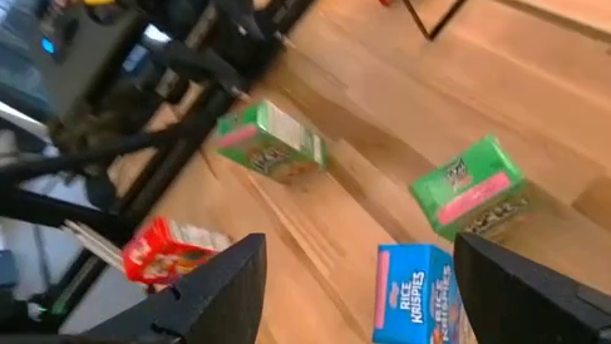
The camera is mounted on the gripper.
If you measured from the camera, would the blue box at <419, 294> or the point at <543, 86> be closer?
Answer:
blue box at <419, 294>
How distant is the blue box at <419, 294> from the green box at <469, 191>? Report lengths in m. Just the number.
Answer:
0.08
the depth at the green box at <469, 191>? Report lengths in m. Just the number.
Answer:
0.28
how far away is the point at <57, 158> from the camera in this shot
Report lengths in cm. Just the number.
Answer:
58
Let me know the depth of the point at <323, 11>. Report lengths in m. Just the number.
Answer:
0.62
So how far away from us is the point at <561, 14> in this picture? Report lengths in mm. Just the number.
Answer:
256
